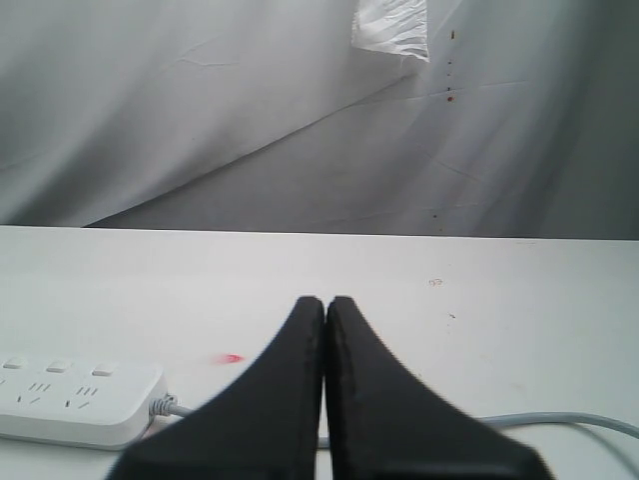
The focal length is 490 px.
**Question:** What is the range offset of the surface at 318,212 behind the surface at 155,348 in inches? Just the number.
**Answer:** 24.3

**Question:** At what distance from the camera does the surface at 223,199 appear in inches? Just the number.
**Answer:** 44.2

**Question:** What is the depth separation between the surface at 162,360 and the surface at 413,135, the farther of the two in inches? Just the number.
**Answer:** 21.2

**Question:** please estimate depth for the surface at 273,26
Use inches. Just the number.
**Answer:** 37.9

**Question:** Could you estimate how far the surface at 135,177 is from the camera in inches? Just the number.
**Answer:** 43.8

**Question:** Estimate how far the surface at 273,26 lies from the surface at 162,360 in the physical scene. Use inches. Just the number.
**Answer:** 27.7

